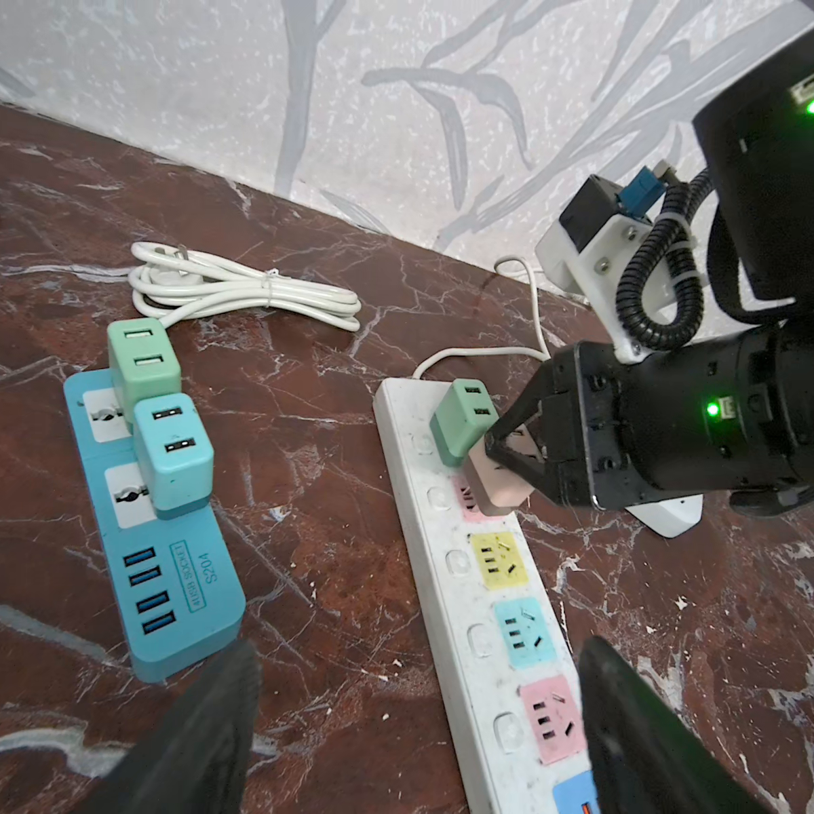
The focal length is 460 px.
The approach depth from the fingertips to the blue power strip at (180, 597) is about 0.094 m.
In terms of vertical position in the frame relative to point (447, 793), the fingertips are further up.
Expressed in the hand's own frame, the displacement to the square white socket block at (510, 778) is 0.046 m right, 0.165 m down and 0.061 m forward.
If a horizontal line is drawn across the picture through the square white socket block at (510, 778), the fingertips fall above it.
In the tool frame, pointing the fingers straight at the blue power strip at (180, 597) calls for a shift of 0.110 m left and 0.084 m down.
